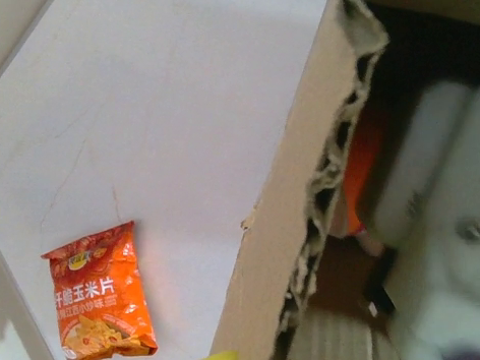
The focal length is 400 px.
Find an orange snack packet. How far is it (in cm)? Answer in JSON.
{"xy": [100, 296], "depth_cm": 39.8}
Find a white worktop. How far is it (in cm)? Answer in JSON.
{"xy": [166, 102], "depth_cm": 40.0}
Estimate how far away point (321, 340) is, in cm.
17.1
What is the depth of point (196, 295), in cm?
40.2
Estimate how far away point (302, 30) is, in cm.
33.8
